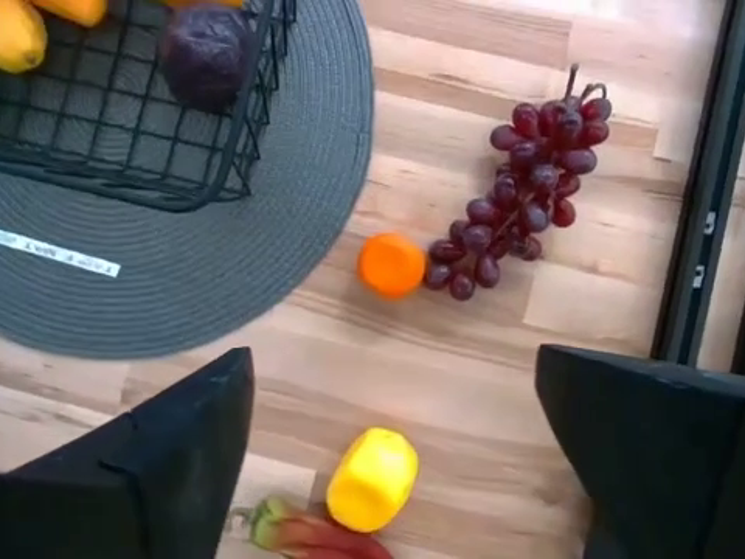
Operator: Would the small orange fruit at x=390, y=266 remain out ahead of the end effector after it moves 40 centimetres forward? (yes/no)
Robot: no
Operator: Are you pointing at the small orange fruit at x=390, y=266 closely enough that the miss is under 2.4 centimetres? (yes/no)
Robot: no
